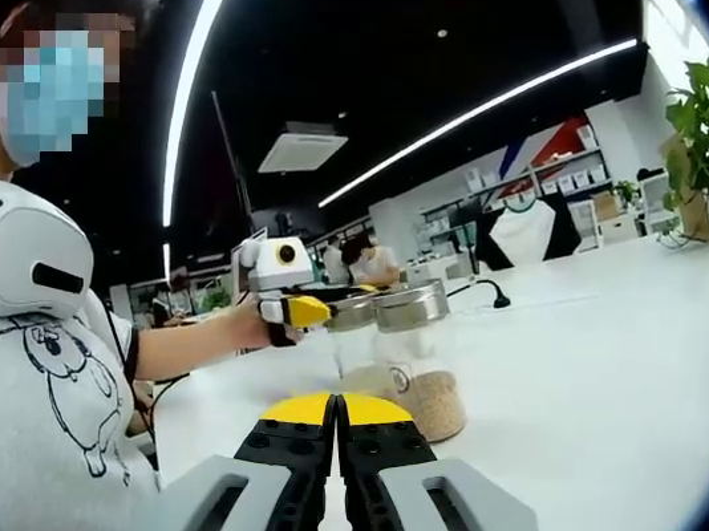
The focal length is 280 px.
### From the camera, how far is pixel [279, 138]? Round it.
The z-distance from the camera to pixel [279, 138] is 10 ft.

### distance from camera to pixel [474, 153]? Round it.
The estimated depth of pixel [474, 153] from the camera is 16 ft.

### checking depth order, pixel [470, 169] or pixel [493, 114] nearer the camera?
Pixel [470, 169] and pixel [493, 114] differ in depth, and the closer of them is pixel [493, 114].

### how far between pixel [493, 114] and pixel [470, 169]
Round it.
distance from pixel [493, 114] to pixel [470, 169] is roughly 4 ft

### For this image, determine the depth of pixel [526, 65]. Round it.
The z-distance from the camera to pixel [526, 65] is 8 ft.

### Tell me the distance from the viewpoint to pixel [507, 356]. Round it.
The depth at pixel [507, 356] is 1 ft.

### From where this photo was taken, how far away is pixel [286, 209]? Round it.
From the viewpoint of this photo, pixel [286, 209] is 7 ft away.

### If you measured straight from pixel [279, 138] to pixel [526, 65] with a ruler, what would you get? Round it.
The direct distance between pixel [279, 138] and pixel [526, 65] works out to 11 ft.

